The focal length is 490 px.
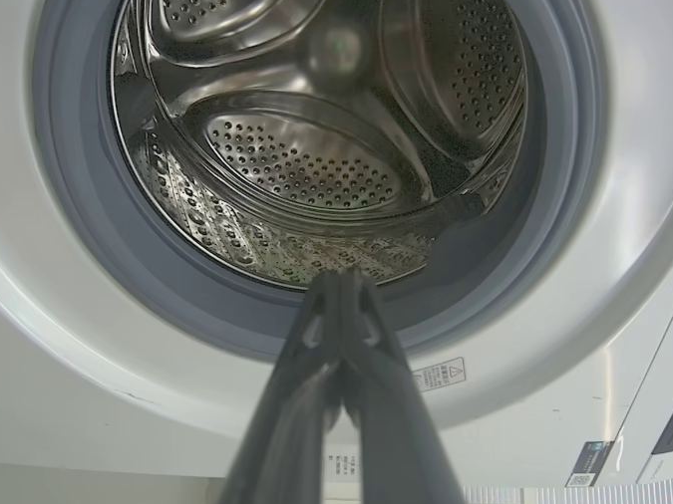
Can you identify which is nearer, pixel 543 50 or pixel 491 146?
pixel 543 50

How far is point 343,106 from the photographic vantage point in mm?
683

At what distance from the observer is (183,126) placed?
0.712 metres

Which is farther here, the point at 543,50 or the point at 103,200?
the point at 103,200

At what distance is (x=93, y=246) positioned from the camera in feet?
1.163

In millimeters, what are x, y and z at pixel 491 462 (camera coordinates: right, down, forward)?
(135, 185, 424)

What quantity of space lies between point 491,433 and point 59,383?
358 millimetres

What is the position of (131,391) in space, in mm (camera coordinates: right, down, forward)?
(-170, 117, 410)

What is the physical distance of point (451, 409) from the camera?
0.408m

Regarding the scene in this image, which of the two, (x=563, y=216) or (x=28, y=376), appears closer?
(x=563, y=216)

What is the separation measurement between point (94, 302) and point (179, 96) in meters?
0.401

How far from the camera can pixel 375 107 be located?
2.233ft

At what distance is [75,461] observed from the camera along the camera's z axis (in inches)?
18.26

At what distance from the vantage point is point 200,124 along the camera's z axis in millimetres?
713

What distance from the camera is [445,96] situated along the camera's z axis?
659 millimetres

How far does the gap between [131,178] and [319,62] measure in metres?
0.346

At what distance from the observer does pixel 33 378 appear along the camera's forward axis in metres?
0.403

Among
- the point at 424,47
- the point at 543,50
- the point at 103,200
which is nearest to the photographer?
the point at 543,50

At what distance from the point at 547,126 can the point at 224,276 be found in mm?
279

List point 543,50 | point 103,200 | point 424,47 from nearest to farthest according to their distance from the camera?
point 543,50, point 103,200, point 424,47

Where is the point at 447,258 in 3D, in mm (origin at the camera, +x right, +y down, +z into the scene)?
(91, 6, 405)

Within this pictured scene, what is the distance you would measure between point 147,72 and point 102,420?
45.3 cm

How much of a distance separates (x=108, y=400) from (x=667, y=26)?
469 millimetres
